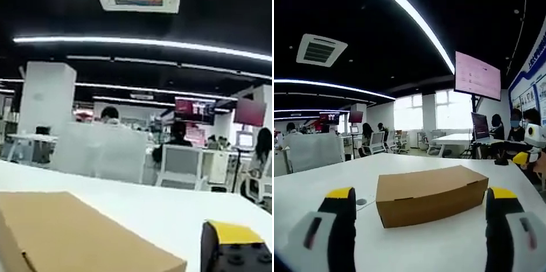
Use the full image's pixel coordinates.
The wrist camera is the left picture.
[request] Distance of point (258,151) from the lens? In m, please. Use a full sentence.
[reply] Point (258,151) lies at roughly 2.694 m from the camera.
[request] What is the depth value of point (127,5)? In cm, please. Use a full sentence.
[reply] Point (127,5) sits 263.1 cm from the camera.
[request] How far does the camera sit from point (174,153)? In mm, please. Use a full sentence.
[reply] Measured from the camera, point (174,153) is 2652 mm away.
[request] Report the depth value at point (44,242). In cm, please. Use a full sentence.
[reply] Looking through the camera, point (44,242) is about 23.9 cm away.
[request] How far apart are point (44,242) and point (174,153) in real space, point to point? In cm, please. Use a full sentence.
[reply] The actual distance between point (44,242) and point (174,153) is close to 246.9 cm.
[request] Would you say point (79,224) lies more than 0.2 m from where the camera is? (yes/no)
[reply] yes
